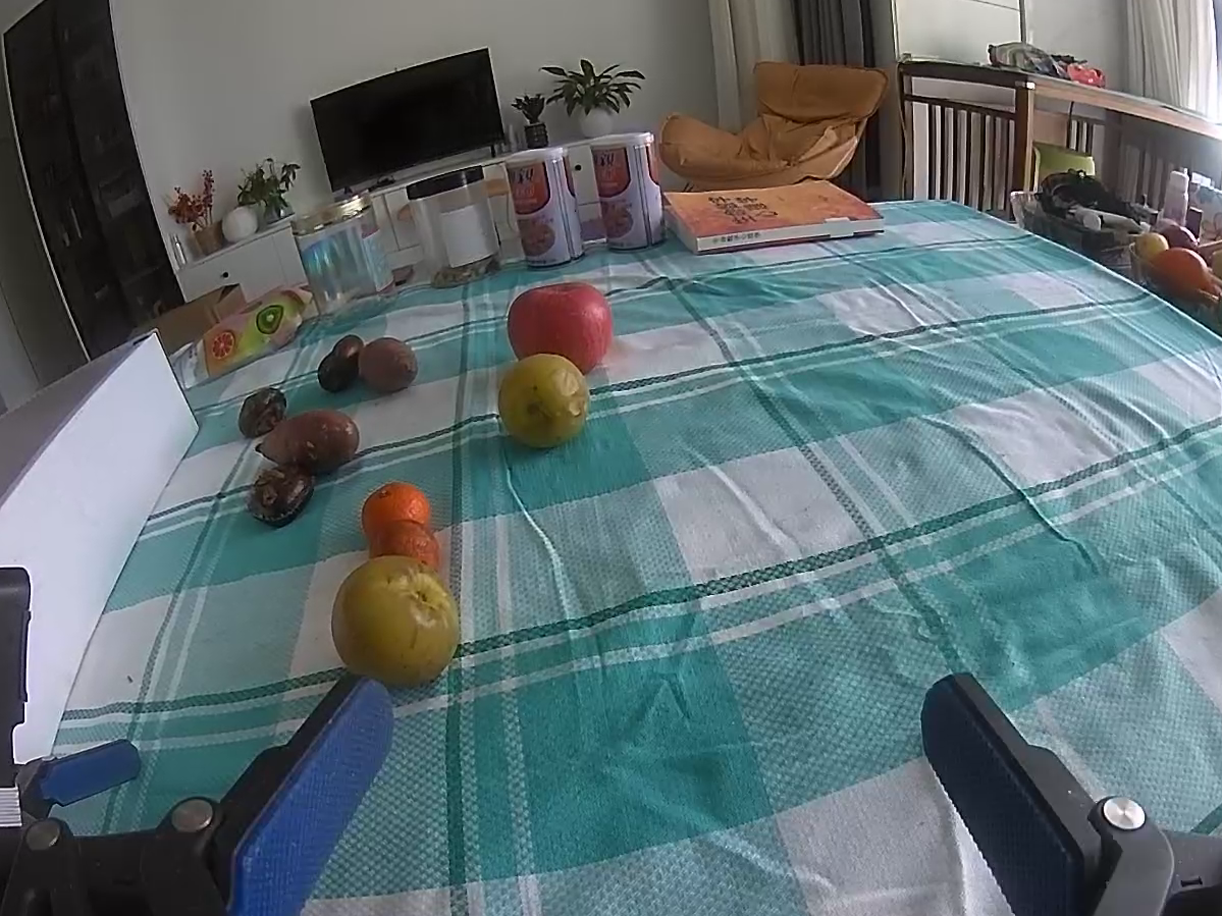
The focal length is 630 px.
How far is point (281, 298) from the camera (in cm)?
56.9
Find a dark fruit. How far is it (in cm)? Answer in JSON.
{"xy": [267, 406], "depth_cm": 40.3}
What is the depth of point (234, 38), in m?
1.87
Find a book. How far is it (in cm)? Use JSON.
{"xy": [805, 212], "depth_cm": 59.2}
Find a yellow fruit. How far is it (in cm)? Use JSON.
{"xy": [391, 607], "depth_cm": 20.0}
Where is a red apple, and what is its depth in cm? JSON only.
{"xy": [550, 318], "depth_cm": 37.2}
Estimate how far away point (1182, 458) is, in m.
0.26
